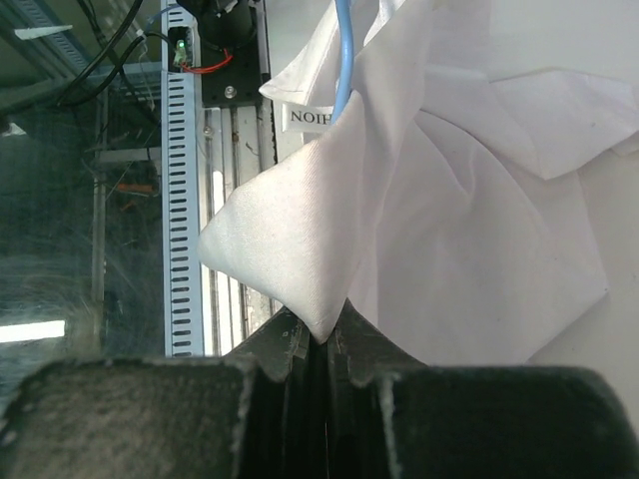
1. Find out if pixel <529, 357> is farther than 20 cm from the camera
Yes.
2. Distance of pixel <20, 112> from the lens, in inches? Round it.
18 in.
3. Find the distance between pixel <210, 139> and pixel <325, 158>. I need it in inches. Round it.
16 in.
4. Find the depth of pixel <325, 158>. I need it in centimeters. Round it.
8 cm.
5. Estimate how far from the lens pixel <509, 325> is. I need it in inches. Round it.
16 in.
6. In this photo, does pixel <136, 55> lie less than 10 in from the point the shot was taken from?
No.
